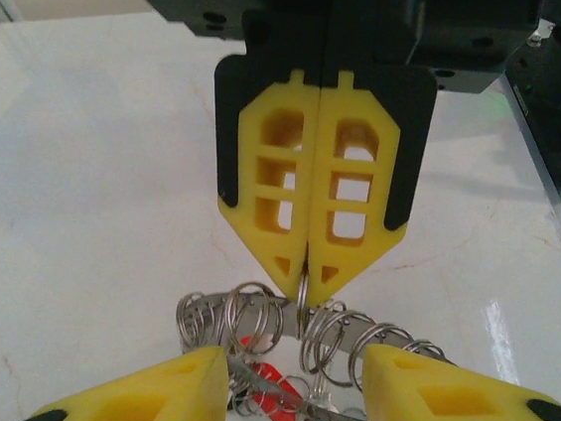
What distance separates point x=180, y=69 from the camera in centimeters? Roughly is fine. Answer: 48
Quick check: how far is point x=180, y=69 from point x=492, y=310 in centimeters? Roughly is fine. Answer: 42
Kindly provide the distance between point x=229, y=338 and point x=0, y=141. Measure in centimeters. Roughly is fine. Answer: 44
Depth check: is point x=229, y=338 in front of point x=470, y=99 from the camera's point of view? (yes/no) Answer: yes
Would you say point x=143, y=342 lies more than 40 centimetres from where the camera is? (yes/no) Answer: no
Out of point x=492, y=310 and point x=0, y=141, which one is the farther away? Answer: point x=0, y=141
